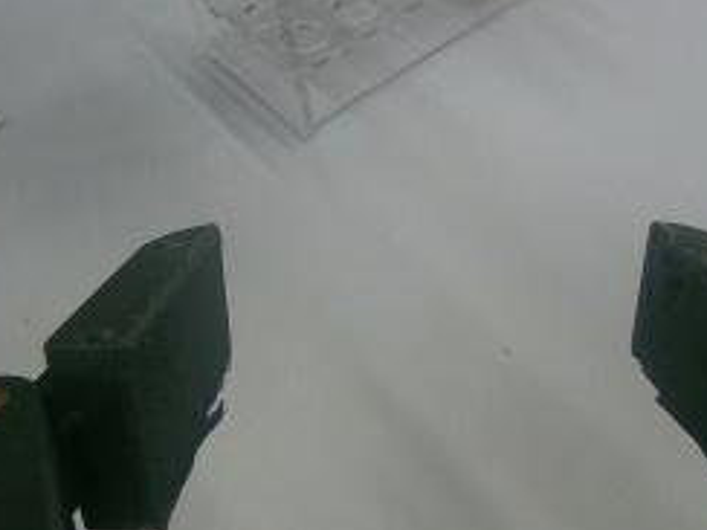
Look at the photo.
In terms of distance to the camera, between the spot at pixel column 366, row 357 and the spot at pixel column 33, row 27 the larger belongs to the spot at pixel column 33, row 27.
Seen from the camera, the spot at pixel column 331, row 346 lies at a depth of 20.0 cm.
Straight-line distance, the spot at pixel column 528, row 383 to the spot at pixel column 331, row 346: 6.2 cm.
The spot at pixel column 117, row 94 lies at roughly 28.2 cm from the camera.
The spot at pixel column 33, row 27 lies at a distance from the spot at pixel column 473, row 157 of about 23.2 cm.
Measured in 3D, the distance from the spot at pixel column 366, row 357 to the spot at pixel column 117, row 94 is 17.2 cm.
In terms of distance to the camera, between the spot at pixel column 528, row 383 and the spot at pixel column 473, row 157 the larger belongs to the spot at pixel column 473, row 157.
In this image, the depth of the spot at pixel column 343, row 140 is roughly 25.0 cm.
